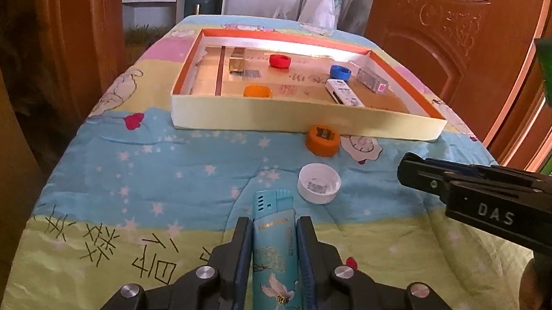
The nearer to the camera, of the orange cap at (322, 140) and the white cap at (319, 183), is the white cap.
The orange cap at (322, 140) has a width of 3.0 centimeters.
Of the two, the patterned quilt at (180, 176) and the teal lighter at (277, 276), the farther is the patterned quilt.
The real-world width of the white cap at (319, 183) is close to 3.0 centimeters.
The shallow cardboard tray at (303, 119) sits 22.1 centimeters from the camera.
